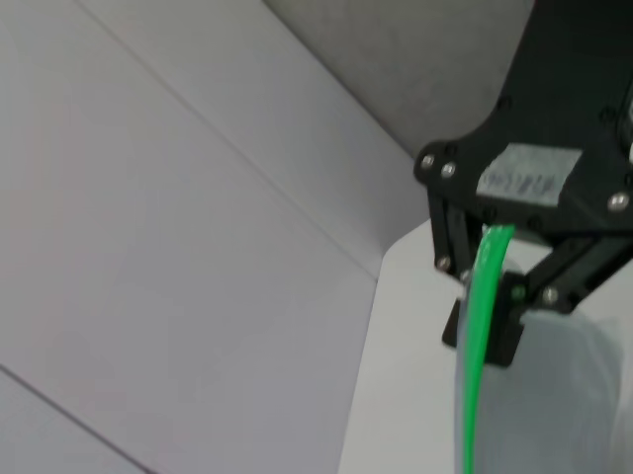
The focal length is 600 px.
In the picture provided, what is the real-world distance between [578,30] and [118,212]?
452mm

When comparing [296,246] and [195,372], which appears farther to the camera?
[296,246]

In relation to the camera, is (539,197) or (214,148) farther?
(214,148)

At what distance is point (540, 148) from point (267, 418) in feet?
1.532

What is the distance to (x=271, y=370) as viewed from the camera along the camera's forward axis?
1.810ft

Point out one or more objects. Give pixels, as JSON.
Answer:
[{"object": "zipper", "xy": [480, 337]}, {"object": "pale bag", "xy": [554, 396]}]

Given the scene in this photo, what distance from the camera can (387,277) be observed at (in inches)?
28.83

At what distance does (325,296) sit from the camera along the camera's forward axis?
0.649m

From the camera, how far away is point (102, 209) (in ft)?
1.619

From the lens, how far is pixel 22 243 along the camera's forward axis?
1.424 feet

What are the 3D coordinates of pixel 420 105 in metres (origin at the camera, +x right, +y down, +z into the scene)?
(0.164, -0.200, 0.896)

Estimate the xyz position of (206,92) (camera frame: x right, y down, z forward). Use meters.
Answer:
(-0.111, -0.158, 0.646)

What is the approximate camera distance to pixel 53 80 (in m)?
0.514

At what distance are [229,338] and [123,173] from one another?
17.2 cm

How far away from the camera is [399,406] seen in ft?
1.756

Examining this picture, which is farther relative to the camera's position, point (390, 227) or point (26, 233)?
point (390, 227)

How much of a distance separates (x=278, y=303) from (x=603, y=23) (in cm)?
51.2

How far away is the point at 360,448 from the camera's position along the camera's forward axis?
54.5cm
